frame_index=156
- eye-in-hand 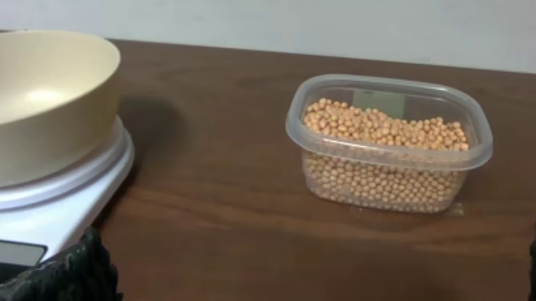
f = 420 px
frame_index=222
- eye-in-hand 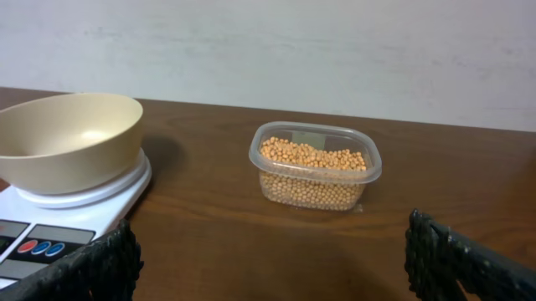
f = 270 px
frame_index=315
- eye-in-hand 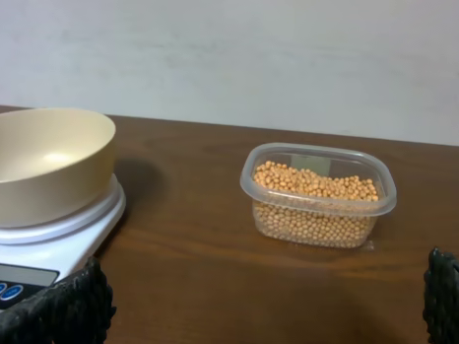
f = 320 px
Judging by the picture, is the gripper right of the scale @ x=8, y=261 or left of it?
right

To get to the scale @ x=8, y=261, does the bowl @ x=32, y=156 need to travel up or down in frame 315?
down

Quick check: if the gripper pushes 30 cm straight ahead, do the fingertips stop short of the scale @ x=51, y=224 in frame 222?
no

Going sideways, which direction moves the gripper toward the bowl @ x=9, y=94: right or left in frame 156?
left

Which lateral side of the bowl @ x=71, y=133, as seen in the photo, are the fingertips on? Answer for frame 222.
right

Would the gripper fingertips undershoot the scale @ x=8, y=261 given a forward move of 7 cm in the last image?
yes

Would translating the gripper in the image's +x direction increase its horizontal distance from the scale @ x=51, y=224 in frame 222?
yes

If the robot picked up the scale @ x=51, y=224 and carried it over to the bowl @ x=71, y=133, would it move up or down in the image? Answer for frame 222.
up

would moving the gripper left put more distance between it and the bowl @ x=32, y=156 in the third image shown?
no

